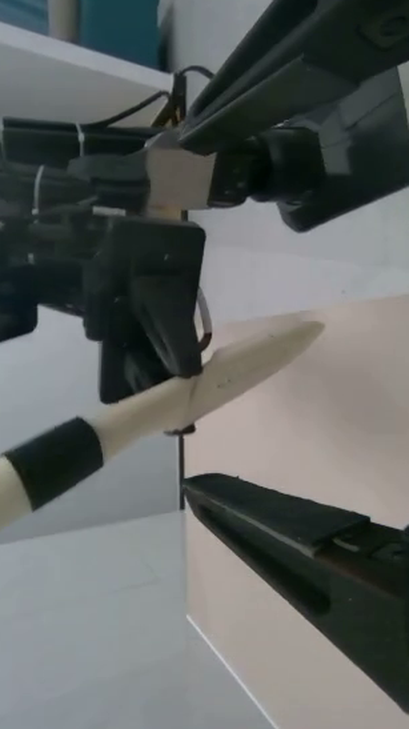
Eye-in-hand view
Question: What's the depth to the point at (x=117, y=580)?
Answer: 1072 millimetres

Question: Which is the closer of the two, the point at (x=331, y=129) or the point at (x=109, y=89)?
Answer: The point at (x=331, y=129)

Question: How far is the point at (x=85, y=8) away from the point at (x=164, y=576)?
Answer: 3066 millimetres

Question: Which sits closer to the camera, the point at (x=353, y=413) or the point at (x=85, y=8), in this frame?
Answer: The point at (x=353, y=413)

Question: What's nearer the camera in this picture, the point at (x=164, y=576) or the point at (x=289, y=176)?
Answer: The point at (x=289, y=176)

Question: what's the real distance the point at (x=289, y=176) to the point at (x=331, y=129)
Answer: 68 millimetres

